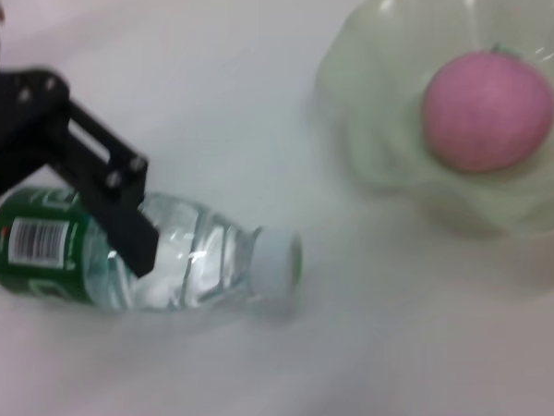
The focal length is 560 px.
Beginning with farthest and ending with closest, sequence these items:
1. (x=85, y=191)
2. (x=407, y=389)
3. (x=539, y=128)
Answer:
(x=539, y=128)
(x=407, y=389)
(x=85, y=191)

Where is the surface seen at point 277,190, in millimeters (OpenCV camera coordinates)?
(0, -10, 340)

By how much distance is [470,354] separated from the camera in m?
0.254

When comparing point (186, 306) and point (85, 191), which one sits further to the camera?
point (186, 306)

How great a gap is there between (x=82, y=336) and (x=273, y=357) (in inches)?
4.12

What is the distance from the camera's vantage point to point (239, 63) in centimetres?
43.3

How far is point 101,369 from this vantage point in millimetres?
283

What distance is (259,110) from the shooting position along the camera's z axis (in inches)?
15.45

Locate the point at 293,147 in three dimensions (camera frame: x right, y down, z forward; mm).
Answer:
(10, -39, 362)

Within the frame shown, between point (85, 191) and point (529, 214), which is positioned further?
point (529, 214)

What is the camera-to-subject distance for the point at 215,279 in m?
0.269

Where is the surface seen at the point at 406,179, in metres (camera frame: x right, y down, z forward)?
(0.062, -0.013, 0.268)

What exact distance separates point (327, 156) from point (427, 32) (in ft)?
0.349

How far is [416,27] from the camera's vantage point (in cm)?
36.5

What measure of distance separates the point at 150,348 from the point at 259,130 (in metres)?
0.163

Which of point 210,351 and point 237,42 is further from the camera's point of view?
point 237,42

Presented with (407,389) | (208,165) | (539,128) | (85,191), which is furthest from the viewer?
(208,165)

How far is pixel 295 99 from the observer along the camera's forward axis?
0.393 metres

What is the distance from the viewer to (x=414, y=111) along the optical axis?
1.146 feet

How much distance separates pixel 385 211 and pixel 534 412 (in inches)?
4.92

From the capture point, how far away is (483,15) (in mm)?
367

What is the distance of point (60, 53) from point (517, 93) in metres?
0.379

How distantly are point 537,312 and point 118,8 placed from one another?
1.445 feet
